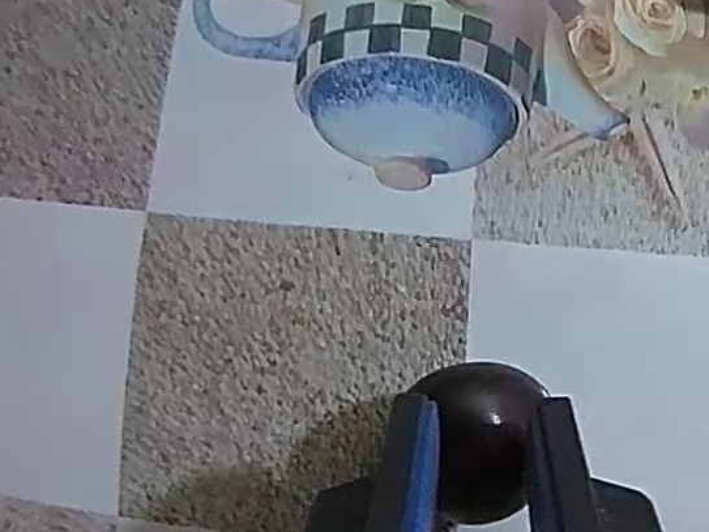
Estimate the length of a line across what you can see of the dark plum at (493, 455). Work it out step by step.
Physical size ≈ 2.8 cm
Edge pixels: (460, 362), (515, 513)
Apparent size = √((515 - 460)² + (513 - 362)²) = 161 px
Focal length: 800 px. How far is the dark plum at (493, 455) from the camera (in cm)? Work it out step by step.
Distance = focal length × physical size / apparent size = 800 × 2.8 / 161 = 13.9 cm
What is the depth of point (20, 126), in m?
0.154
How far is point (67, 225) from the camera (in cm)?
15.1
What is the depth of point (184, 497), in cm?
14.1
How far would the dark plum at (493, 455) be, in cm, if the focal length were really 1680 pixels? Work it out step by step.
Distance = focal length × physical size / apparent size = 1680 × 2.8 / 161 = 29.2 cm
